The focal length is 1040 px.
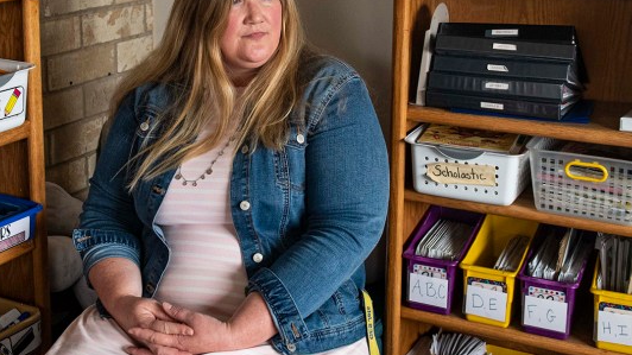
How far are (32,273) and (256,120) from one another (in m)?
0.64

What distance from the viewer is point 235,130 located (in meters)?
2.05

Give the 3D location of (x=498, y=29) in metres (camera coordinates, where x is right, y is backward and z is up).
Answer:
(0.38, -2.18, 0.31)

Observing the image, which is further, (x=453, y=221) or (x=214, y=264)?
(x=453, y=221)

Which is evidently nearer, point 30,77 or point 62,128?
point 30,77

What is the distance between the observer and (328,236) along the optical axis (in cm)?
196

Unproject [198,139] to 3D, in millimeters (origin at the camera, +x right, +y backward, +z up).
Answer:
(-233, -2049, 75)

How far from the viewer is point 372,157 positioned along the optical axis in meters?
2.02

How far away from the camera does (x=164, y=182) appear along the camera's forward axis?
6.67ft

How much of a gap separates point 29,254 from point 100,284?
30 cm

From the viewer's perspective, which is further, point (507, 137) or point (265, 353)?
point (507, 137)

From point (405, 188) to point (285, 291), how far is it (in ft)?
1.75

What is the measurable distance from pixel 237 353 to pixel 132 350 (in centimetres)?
19

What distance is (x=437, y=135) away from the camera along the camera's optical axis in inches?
90.0

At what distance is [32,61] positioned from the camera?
209 cm

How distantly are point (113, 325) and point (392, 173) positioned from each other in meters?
0.70

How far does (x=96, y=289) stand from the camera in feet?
6.69

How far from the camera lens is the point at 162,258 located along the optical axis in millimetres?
2044

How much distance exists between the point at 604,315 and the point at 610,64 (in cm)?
55

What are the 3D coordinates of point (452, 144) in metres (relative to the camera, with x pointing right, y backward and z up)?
(0.29, -2.23, 0.07)

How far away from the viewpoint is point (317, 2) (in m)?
2.62
